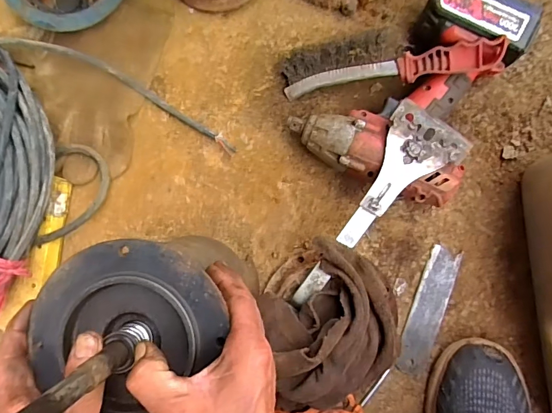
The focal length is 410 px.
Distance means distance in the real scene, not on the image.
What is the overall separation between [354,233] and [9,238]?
1.174 feet

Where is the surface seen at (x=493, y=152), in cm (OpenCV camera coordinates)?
(25.3, -6.3, 47.8)

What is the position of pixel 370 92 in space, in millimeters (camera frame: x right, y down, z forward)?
(112, -134, 486)

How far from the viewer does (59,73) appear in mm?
492

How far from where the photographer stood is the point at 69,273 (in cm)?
29.8

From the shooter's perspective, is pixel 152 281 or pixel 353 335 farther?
pixel 353 335

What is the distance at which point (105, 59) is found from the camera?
1.592ft

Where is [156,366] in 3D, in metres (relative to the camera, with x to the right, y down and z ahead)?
(-0.074, 0.099, 0.254)

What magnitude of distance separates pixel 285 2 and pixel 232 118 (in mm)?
152

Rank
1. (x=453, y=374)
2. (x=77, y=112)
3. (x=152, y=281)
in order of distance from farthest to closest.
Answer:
(x=77, y=112)
(x=453, y=374)
(x=152, y=281)

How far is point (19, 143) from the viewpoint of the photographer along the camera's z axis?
0.424 metres

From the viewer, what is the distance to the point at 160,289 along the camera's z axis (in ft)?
0.960

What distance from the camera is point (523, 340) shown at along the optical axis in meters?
0.483

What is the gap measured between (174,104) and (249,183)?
0.436ft

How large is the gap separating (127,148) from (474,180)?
0.409m

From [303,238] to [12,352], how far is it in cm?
30.0

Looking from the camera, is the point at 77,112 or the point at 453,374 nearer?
the point at 453,374

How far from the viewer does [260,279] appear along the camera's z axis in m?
0.489

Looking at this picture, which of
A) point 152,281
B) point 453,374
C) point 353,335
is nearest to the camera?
point 152,281

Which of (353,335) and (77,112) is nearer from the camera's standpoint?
(353,335)

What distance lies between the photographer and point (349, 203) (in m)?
0.483

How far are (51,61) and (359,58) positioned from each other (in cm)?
36.2

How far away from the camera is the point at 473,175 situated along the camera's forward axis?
0.478 meters
